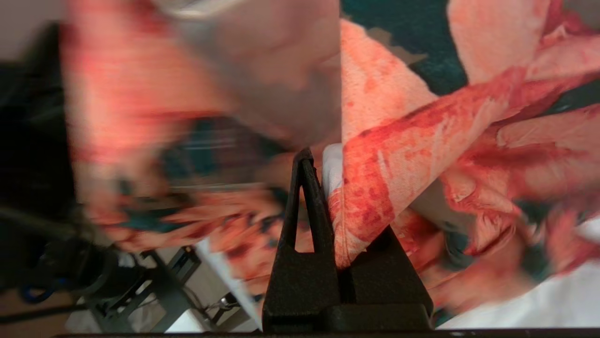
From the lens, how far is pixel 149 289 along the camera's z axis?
1.896 ft

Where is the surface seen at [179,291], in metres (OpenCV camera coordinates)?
(-0.226, 0.226, 0.558)

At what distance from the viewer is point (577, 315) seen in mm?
348

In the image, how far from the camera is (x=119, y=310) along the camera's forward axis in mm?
570

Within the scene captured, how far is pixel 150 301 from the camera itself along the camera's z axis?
566 millimetres

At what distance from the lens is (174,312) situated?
544 mm

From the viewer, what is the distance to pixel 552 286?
36.4 centimetres

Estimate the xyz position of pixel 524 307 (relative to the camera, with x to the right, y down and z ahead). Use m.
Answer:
(0.274, 0.169, 0.368)

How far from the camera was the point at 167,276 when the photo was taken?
0.578 meters

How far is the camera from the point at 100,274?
0.511 metres

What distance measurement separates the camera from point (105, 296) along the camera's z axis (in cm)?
53.9
